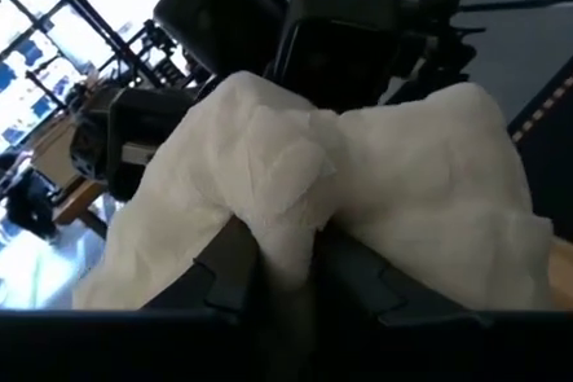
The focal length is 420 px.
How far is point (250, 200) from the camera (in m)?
0.086
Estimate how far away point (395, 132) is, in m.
0.094
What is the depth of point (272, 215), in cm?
8.2
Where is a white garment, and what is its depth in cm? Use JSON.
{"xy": [409, 168], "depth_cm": 9.1}
